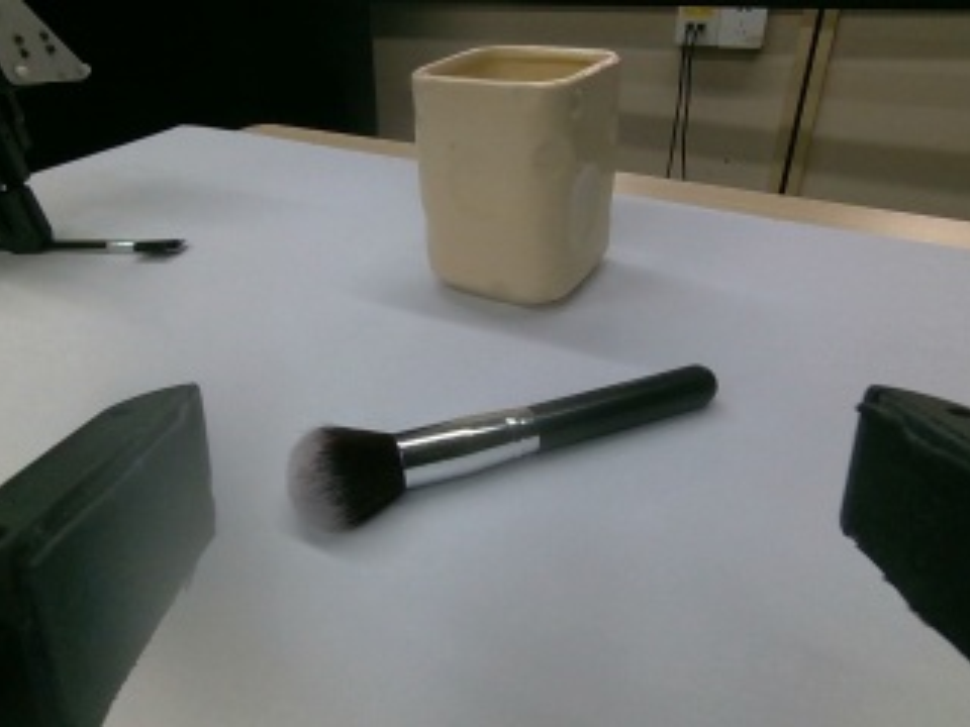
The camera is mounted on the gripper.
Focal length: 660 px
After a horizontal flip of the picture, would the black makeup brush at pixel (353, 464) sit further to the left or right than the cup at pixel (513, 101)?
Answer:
Right
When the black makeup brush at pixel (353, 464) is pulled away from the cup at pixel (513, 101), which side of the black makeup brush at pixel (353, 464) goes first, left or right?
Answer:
Left
